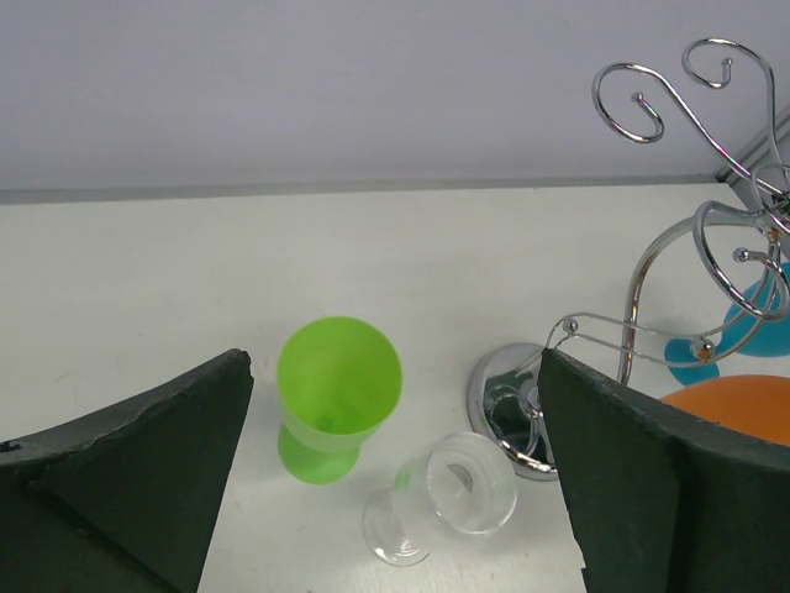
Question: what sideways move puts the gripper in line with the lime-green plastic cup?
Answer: Roughly 4.4 cm left for the lime-green plastic cup.

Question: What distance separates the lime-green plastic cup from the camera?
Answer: That's 36.5 cm.

